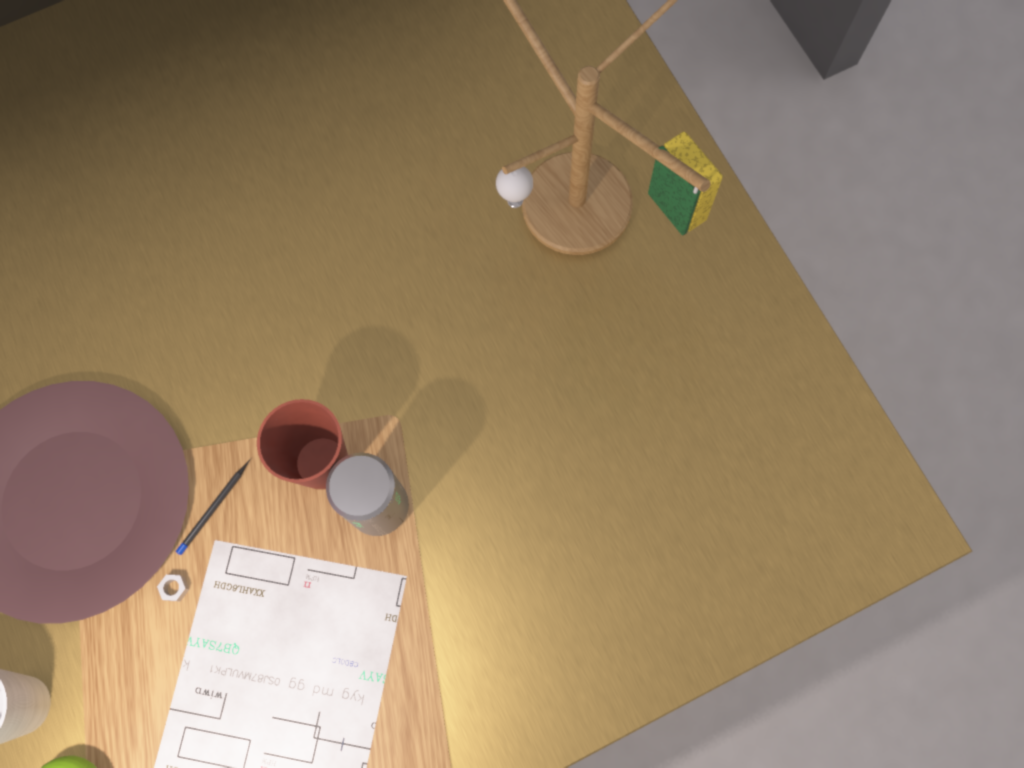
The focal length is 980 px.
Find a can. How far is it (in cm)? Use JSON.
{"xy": [367, 494], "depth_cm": 93.9}
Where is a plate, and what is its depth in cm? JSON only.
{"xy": [84, 499], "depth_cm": 106.3}
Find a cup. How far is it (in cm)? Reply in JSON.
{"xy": [301, 443], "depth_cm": 106.4}
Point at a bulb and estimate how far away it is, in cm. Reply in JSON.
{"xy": [515, 186], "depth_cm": 97.4}
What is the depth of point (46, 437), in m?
1.083
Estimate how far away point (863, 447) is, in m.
1.067
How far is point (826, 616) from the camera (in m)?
1.019
